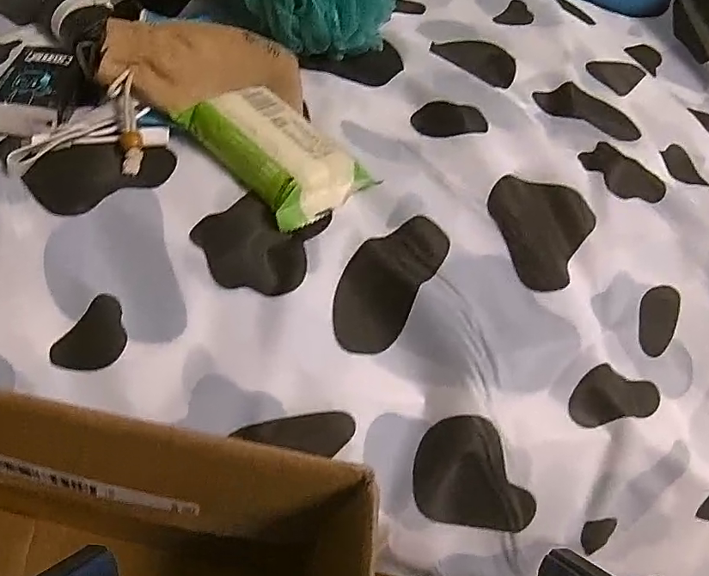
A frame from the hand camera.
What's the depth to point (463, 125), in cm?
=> Somewhere near 40.1cm.
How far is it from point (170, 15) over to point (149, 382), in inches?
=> Estimated: 11.5in.
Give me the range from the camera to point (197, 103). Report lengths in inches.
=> Point (197, 103) sits about 14.0in away.
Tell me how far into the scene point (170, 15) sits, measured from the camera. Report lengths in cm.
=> 43.4cm from the camera.
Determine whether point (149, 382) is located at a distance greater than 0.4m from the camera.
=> no
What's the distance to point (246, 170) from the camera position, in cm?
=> 33.4cm or so.
